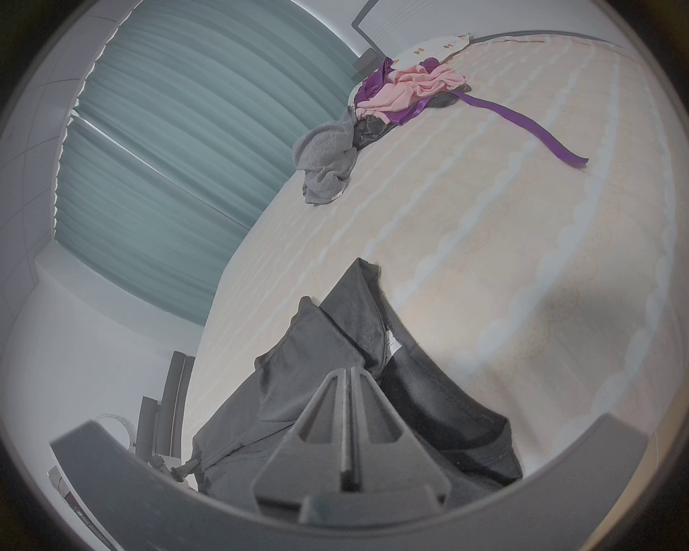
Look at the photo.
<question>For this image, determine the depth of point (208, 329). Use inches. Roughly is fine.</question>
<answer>31</answer>
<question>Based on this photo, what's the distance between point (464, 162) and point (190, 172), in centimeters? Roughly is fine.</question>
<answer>182</answer>
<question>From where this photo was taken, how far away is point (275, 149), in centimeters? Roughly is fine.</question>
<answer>124</answer>
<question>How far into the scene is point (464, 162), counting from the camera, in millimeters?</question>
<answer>162</answer>
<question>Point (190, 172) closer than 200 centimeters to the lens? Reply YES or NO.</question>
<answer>YES</answer>
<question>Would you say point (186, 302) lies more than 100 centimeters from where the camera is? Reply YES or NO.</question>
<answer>YES</answer>
